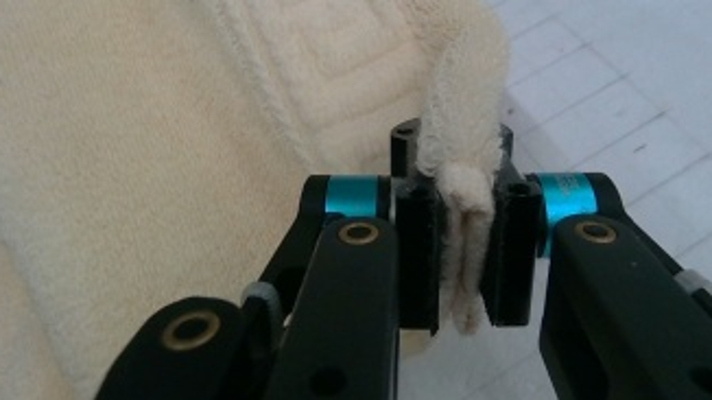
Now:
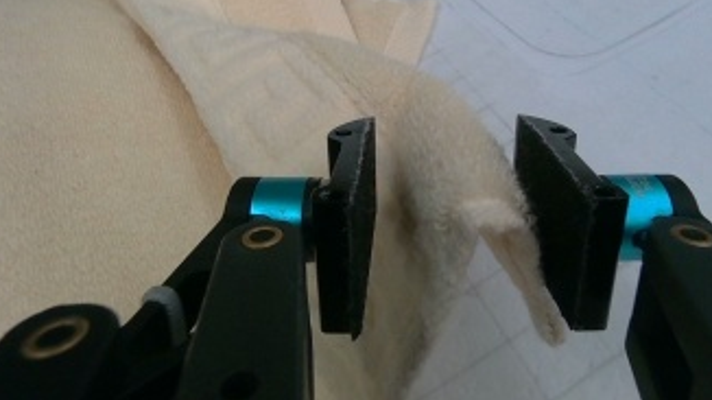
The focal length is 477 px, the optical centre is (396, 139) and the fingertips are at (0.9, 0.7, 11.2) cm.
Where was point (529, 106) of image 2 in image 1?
[596, 14]
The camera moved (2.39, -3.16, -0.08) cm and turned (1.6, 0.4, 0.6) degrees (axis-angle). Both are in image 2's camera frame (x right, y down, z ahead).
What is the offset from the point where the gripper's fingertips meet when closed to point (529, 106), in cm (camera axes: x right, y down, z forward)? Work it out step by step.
Same point in image 1: (596, 14)
Lens distortion: small
With the camera's turn undone = (596, 14) rotated by (-1.6, -0.4, -0.6) degrees = (589, 26)
Shift in y = 26 - 106 = -80 px
Pixels from centre = 26 - 139 = -113 px
Depth = (focal length * move down - pixels from centre * move ahead) / shift = (477 * (-3.16) - (-113) * (-0.08)) / (-80) = (-1507.32 - 9.04) / (-80) = -1516.36 / (-80) = 19.0 cm
Right of the camera = (x - centre x) * depth / focal length = (529 - 396) * 19.0 / 477 = 5.3 cm
Down from the camera = (y - centre y) * depth / focal length = (106 - 139) * 19.0 / 477 = -1.3 cm
Offset = (right, down, depth) - fingertips = (5.3, -1.3, 19.0) - (0.9, 0.7, 11.2) = (4.4, -2.0, 7.8) cm
Is that point where the fingertips would close? no
